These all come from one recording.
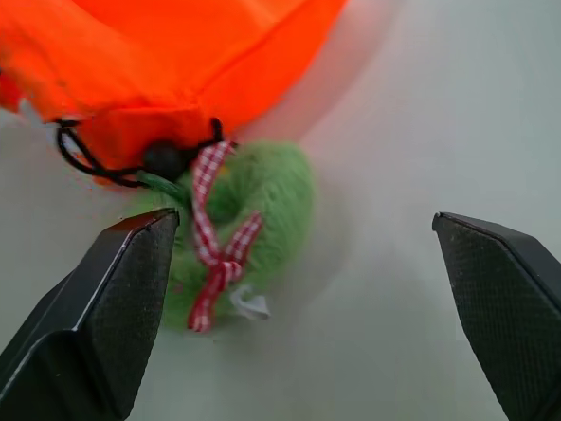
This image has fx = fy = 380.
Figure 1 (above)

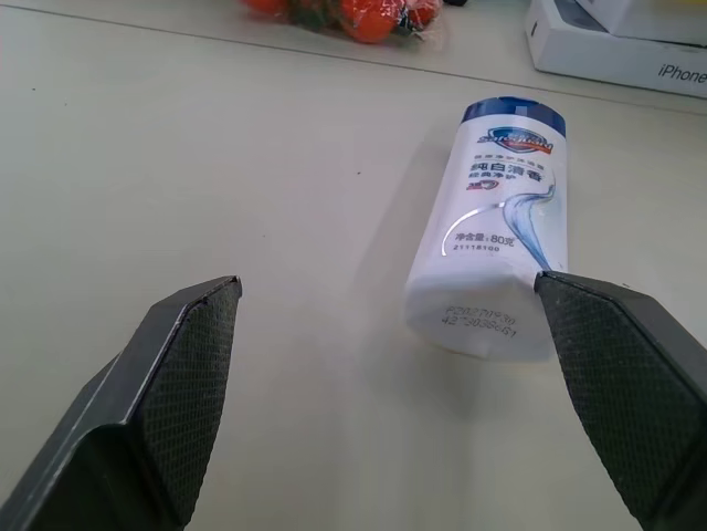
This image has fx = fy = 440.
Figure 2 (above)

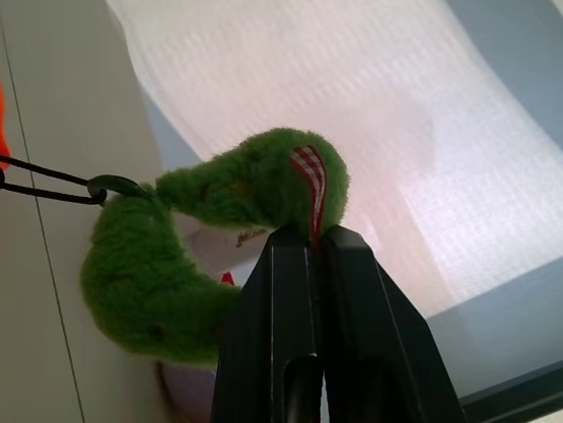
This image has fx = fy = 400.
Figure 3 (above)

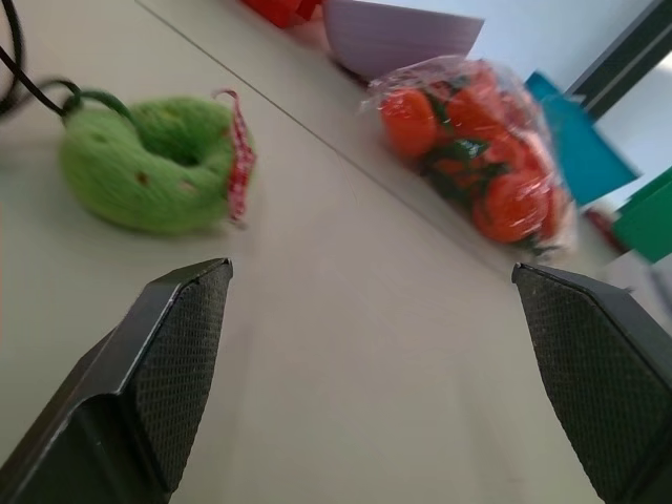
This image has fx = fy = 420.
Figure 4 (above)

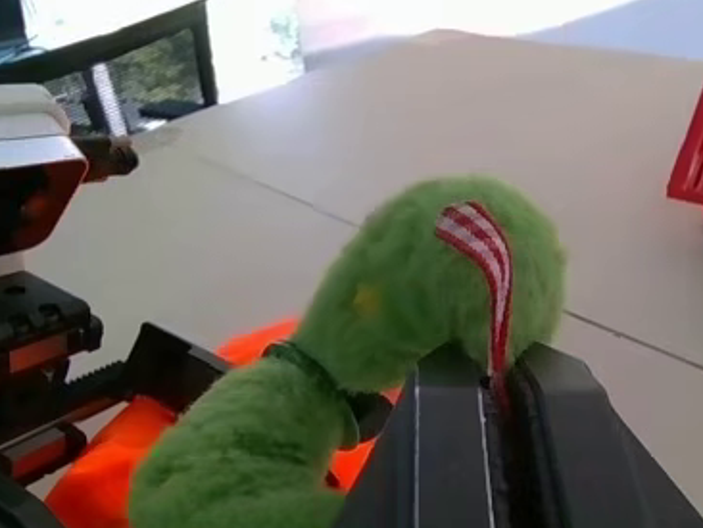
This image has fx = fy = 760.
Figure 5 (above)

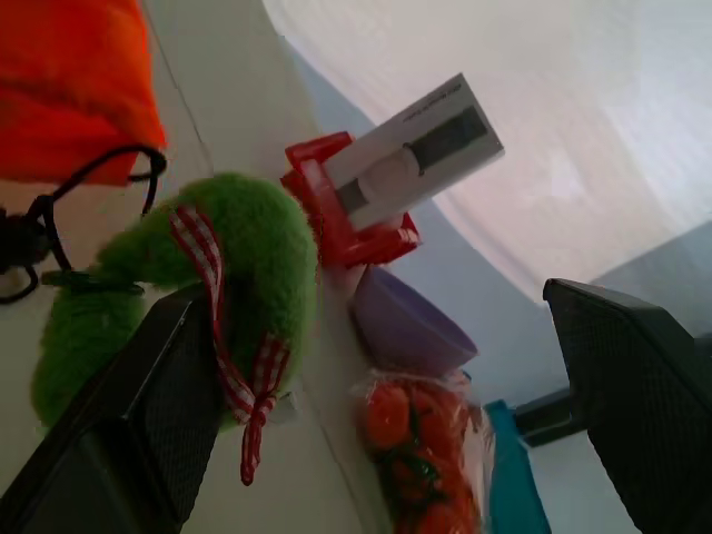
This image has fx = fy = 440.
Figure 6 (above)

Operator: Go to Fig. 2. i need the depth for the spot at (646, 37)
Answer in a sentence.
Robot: From the lens, the spot at (646, 37) is about 30.6 cm away.
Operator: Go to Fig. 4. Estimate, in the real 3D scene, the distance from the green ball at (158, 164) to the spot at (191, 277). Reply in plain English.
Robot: Straight-line distance, the green ball at (158, 164) to the spot at (191, 277): 7.2 cm.
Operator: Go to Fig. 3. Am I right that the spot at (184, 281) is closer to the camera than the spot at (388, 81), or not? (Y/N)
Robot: Y.
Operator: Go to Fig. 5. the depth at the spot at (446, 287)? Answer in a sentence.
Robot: The estimated depth of the spot at (446, 287) from the camera is 10.4 cm.
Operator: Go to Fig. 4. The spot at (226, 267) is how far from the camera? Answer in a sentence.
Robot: The estimated depth of the spot at (226, 267) from the camera is 10.1 cm.
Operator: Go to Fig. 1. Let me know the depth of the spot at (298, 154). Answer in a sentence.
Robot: From the look of it, the spot at (298, 154) is 12.0 cm from the camera.
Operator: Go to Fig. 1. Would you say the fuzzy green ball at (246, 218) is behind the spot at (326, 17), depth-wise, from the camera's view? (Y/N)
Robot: N.
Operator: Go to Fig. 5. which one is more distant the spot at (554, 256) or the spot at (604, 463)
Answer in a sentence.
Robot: Out of the spot at (554, 256) and the spot at (604, 463), the one further from the camera is the spot at (554, 256).
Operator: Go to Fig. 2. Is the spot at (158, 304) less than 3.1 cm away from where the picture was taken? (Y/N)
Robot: N.
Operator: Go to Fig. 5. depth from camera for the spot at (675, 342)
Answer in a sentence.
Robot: The image puts the spot at (675, 342) at a depth of 33.0 cm.
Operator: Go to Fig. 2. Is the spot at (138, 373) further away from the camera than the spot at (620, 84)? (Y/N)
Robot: N.
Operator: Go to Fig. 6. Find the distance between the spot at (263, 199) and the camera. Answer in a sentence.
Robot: The image puts the spot at (263, 199) at a depth of 9.0 cm.
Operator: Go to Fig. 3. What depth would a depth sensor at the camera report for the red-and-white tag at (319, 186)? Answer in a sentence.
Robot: From the lens, the red-and-white tag at (319, 186) is about 9.2 cm away.
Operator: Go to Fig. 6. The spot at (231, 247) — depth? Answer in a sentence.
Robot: The z-distance from the camera to the spot at (231, 247) is 8.9 cm.
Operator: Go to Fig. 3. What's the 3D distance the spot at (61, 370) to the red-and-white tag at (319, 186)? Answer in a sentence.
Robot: The segment joining the spot at (61, 370) and the red-and-white tag at (319, 186) has a length of 24.9 cm.
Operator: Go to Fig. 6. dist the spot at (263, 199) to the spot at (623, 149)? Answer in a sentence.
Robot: The direct distance between the spot at (263, 199) and the spot at (623, 149) works out to 87.9 cm.
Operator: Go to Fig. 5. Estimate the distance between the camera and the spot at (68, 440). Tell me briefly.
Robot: The depth at the spot at (68, 440) is 24.5 cm.
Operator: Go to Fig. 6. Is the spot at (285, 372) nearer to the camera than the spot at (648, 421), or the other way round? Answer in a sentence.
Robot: Between the spot at (648, 421) and the spot at (285, 372), the one more in the foreground is the spot at (648, 421).
